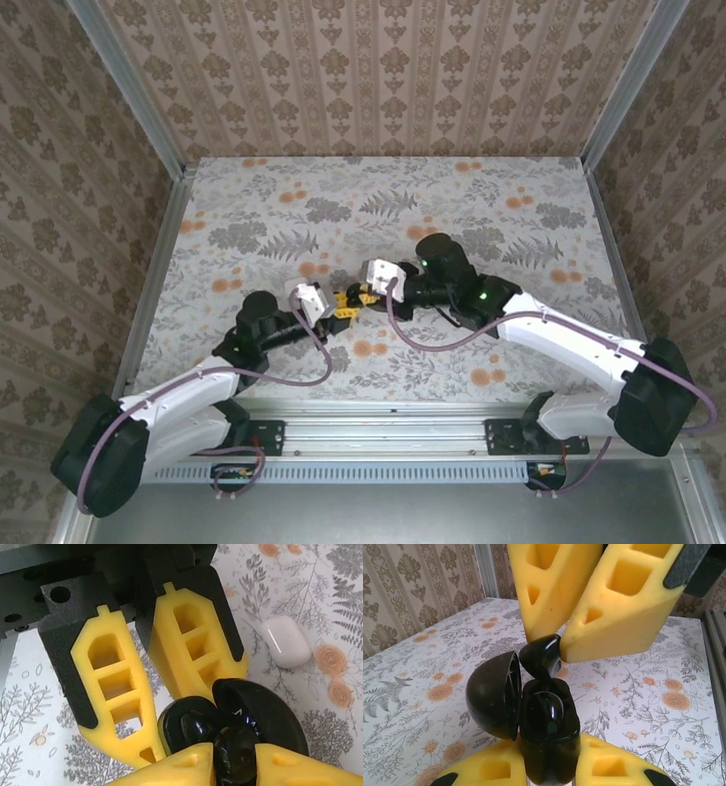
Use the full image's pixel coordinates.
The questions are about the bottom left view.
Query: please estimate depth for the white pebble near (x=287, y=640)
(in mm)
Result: approximately 367 millimeters
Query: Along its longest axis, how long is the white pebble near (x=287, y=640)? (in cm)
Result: approximately 6.0 centimeters
